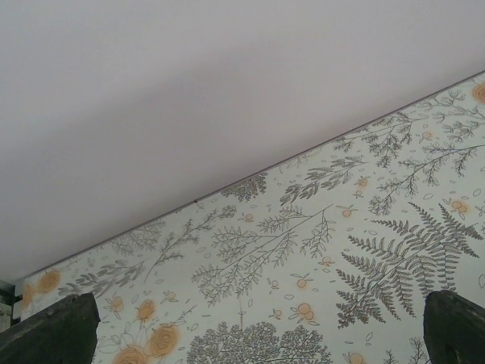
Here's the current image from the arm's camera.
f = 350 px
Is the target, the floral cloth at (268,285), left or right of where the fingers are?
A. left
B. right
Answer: B
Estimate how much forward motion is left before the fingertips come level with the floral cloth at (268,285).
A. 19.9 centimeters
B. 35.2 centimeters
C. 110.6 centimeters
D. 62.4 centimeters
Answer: A
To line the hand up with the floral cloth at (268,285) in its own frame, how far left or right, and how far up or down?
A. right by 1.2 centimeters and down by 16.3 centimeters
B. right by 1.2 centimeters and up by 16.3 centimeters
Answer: A
